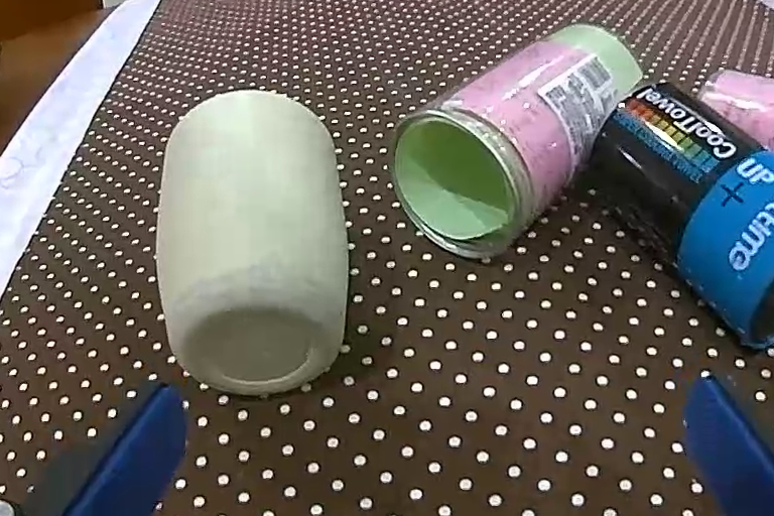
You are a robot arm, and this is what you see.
If the picture were rotated 90 degrees to the right, would the green-and-pink cup near (508, 138) sit above or below the black-and-blue cup near (740, 211)?
Answer:
above
If a robot misplaced the green-and-pink cup near (508, 138) onto the black-and-blue cup near (740, 211)'s location, which direction in the image fixes it, right or left?
Answer:
left
If this image were split down the middle into two tiles, which tile would hold the pale green cup near (252, 242), left or right?
Answer:
left
Which way should the gripper drift, left or right, to steer clear of the pale green cup near (252, 242)?
Answer:
right
